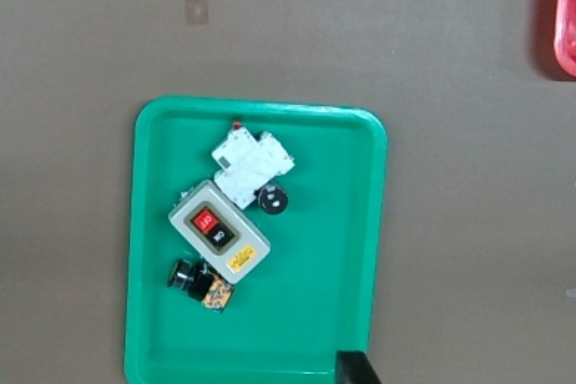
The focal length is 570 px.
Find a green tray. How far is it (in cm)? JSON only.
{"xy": [300, 310], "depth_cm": 64.3}
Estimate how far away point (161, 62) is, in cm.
61.3
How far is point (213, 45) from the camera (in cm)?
61.1
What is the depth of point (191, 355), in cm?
64.7
